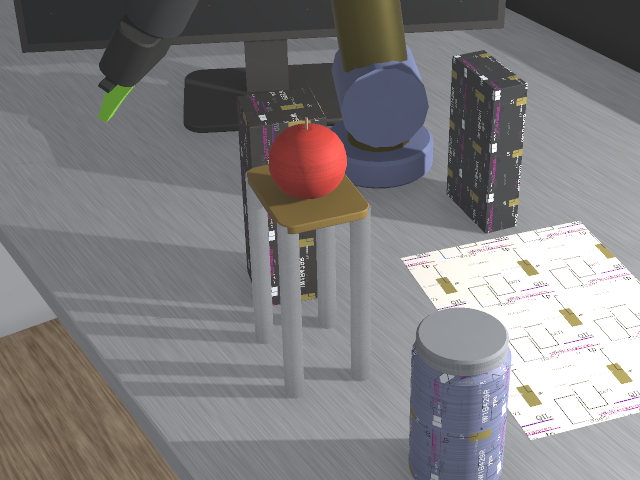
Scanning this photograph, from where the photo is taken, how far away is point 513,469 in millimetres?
1001

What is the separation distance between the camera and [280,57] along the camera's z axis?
1.561 meters

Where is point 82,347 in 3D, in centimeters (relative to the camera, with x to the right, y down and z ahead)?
(-23.3, 10.6, 118.8)

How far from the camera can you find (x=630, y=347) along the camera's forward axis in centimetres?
113.4

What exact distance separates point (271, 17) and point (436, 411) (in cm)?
73.7

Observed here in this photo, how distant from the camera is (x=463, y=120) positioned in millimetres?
1291

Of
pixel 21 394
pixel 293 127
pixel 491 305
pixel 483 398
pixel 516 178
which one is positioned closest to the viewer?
pixel 483 398

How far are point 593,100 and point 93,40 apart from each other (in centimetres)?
64.3

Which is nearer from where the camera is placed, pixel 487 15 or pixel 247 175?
pixel 247 175

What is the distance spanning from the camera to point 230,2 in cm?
150.4

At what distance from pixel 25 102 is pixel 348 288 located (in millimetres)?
603

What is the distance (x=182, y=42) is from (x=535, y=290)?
58.4 centimetres

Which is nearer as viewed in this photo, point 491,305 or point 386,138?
point 491,305

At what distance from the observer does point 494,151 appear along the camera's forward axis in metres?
1.250

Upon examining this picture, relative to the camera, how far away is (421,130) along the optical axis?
4.695 ft

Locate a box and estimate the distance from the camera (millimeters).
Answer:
(486, 140), 1251 millimeters

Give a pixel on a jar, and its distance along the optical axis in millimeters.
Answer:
(459, 396), 910 millimeters

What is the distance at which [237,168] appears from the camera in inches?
56.48

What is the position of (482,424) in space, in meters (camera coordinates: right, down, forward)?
(0.125, 0.142, 0.929)
